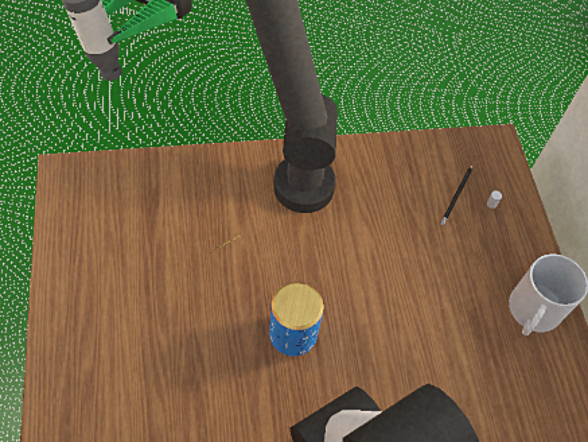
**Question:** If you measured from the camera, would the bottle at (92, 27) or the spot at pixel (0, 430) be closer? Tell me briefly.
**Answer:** The bottle at (92, 27) is closer.

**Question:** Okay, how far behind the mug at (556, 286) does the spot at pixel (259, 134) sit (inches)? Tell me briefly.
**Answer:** Approximately 46.7 inches.

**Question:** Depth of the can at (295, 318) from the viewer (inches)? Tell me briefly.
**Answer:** That's 37.7 inches.

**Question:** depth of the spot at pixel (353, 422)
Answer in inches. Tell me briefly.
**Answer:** Depth: 28.1 inches.

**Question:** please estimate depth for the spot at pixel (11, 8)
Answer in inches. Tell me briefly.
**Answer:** Maybe 99.9 inches.

